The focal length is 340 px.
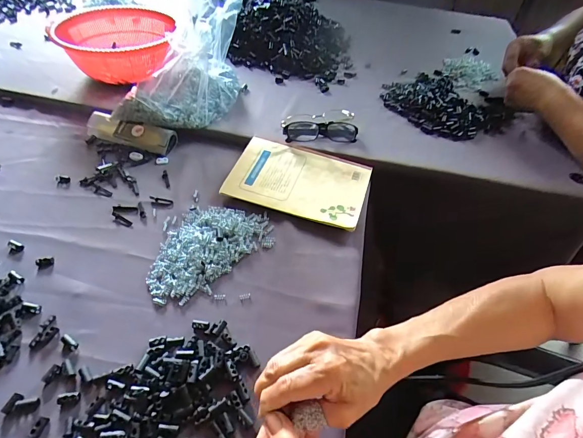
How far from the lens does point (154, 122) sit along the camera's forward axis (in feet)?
1.944

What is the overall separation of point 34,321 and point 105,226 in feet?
0.481

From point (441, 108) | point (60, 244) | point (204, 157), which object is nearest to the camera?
point (60, 244)

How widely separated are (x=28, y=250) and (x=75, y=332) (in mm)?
152

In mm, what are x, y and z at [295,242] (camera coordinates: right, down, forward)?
(6, 32, 475)

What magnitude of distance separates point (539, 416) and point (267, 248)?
1.050 feet

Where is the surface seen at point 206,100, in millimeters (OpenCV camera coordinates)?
(-156, -217, 631)

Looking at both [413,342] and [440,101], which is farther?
[440,101]

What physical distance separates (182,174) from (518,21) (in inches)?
87.55

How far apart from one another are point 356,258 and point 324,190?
0.406 feet

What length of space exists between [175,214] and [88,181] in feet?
0.529

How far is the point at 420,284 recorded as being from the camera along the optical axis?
3.435 feet

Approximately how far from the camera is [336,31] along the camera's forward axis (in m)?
0.939

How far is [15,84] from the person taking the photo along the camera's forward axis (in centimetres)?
72.4

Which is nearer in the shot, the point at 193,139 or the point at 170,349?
the point at 170,349

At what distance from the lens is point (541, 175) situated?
1.871ft

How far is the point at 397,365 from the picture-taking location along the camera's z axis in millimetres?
306

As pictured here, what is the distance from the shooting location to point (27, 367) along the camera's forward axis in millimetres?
350

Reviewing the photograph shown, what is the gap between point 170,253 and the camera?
0.443 metres

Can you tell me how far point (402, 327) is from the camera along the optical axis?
341mm

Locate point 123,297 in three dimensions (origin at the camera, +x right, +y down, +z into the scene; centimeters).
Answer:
(-19.9, 9.3, 40.6)

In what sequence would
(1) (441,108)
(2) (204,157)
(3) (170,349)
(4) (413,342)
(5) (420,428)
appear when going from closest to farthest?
(4) (413,342), (3) (170,349), (5) (420,428), (2) (204,157), (1) (441,108)

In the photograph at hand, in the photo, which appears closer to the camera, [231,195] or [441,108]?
[231,195]
